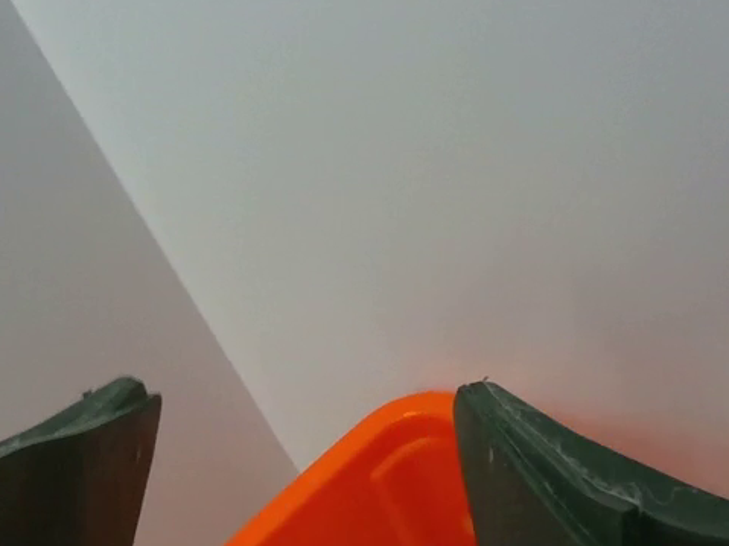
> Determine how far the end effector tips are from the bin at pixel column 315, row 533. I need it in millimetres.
Around 253 millimetres
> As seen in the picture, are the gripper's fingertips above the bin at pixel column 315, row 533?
Yes
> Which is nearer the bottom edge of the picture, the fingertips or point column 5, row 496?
Point column 5, row 496
